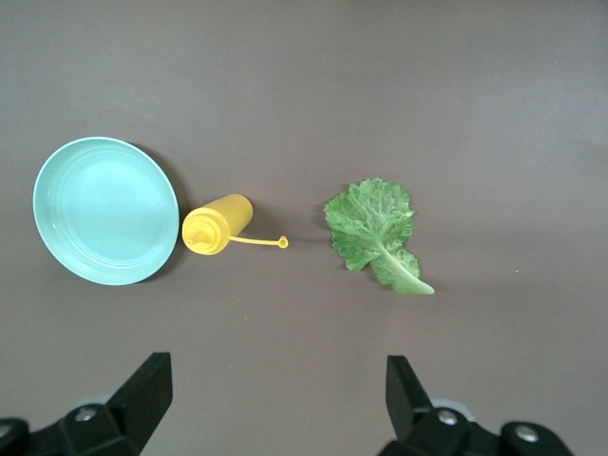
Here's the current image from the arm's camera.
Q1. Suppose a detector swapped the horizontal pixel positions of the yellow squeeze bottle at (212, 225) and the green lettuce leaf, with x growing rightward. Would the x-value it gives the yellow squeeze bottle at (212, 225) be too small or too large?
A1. Too large.

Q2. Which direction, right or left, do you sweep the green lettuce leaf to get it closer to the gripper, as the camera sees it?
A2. Left.

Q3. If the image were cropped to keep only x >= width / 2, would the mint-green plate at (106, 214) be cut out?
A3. Yes.

